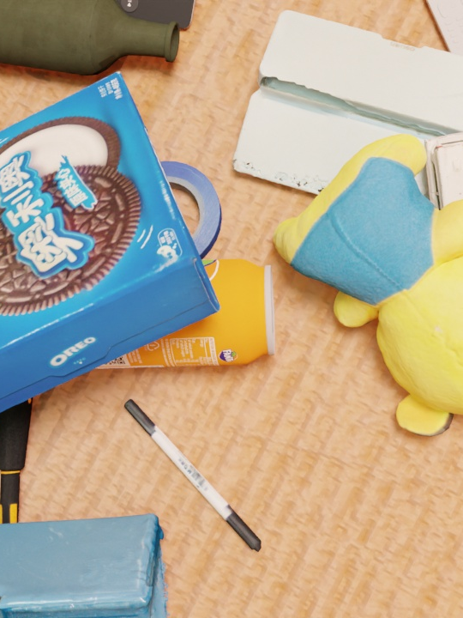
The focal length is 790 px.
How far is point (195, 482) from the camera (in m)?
0.601
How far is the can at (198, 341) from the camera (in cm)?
59.1
